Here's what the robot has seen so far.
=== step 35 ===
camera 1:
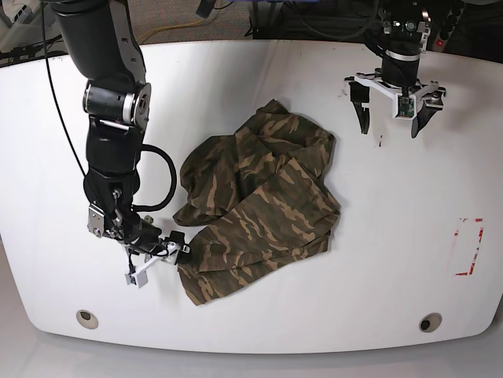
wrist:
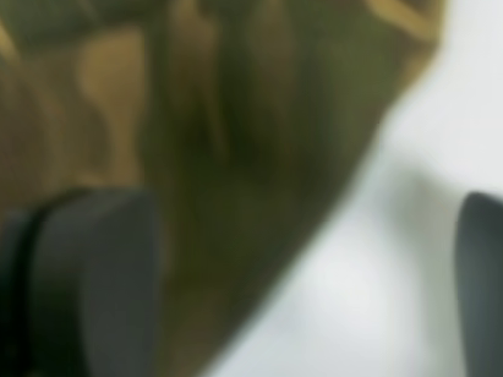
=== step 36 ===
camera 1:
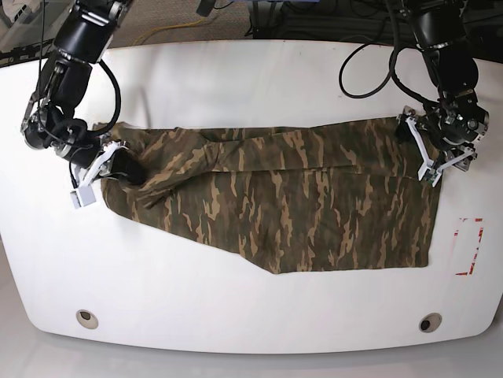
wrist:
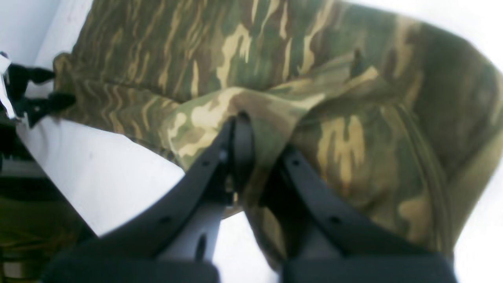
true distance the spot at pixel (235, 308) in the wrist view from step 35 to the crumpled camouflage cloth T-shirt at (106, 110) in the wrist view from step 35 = 6.0 cm.
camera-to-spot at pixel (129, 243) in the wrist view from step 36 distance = 4.9 cm.
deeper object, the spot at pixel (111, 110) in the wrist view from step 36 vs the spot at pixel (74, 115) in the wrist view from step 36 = The spot at pixel (74, 115) in the wrist view from step 36.
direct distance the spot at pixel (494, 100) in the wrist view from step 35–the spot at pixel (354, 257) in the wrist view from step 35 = 5.0 cm.
